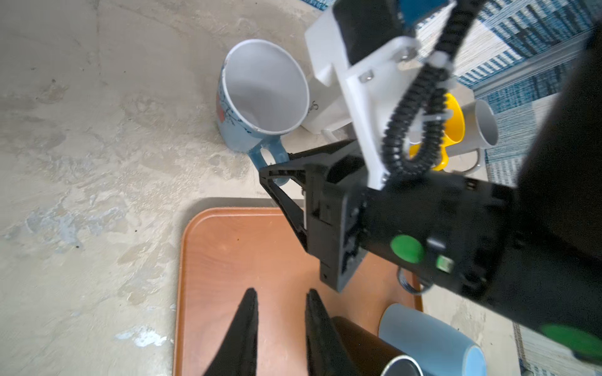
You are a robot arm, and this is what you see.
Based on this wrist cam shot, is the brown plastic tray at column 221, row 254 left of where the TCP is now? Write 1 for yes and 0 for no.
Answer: 1
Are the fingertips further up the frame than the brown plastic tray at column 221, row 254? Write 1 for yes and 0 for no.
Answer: 0
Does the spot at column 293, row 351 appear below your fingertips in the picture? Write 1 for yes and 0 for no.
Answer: 1
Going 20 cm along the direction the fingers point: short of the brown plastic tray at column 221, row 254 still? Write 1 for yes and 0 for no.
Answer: 0
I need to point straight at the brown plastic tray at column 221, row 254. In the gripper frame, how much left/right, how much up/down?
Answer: left: 7.4 cm; down: 8.8 cm
